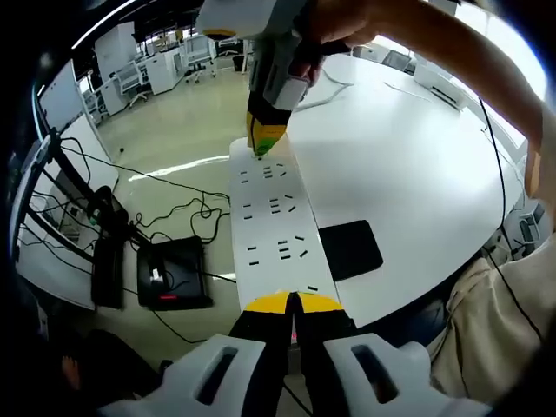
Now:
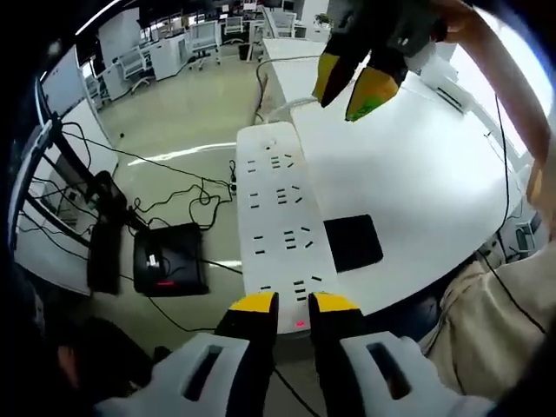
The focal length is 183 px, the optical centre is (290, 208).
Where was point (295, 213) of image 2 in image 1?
[289, 222]
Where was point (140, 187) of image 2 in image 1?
[141, 201]
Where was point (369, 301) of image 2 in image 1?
[368, 309]
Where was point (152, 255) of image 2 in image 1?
[155, 269]
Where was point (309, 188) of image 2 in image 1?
[303, 197]
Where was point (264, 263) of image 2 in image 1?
[258, 274]
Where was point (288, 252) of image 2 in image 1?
[283, 262]
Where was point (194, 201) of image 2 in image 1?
[195, 214]
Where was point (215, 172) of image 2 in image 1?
[215, 185]
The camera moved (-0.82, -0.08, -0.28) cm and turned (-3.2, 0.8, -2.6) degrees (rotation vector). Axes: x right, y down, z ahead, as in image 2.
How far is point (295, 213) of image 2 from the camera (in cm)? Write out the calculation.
Match in image 1: (289, 222)
Lens distortion: small
With the camera's turn undone = (289, 222) rotated by (3.2, -0.8, 2.6) degrees = (286, 212)
Shift in x = 286 − 295 = -9 px, too small to triangulate
Estimated depth ≈ 15.8 cm
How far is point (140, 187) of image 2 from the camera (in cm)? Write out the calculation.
Match in image 1: (141, 201)
Lens distortion: too large to triangulate
Estimated depth ≈ 98.1 cm
